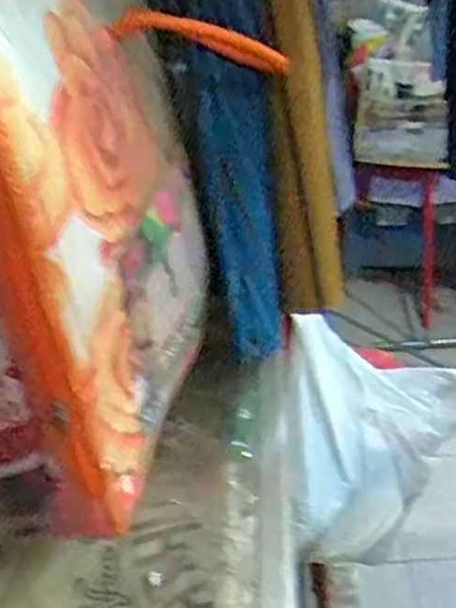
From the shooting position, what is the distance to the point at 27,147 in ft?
1.413

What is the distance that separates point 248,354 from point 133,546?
25.3cm

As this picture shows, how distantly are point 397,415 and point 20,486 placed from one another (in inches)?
29.91

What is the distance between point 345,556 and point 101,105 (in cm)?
82.3

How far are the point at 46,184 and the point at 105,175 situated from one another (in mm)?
76

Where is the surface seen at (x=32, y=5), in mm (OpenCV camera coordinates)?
(-129, -197, 467)

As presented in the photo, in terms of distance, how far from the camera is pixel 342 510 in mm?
1044

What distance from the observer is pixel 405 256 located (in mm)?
2859

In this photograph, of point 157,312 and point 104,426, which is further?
point 157,312

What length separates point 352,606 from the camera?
1513 mm

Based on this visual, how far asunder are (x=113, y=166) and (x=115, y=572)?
41.4 centimetres

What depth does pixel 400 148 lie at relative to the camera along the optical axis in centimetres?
250.5

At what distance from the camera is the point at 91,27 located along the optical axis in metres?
0.553

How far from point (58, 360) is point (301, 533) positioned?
62.0 centimetres

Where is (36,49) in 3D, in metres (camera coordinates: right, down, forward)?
(-0.120, -0.159, 0.442)

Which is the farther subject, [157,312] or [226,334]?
[226,334]

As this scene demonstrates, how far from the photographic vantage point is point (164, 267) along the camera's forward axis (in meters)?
0.612

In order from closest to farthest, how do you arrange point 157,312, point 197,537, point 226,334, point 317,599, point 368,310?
point 157,312
point 197,537
point 226,334
point 317,599
point 368,310

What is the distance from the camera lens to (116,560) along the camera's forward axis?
702 millimetres

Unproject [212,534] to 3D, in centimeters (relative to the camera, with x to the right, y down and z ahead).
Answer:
(-1.6, 23.7, 70.3)

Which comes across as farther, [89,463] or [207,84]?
[207,84]

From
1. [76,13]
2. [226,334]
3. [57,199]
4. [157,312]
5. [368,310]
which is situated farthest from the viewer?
[368,310]

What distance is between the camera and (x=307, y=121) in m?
0.748
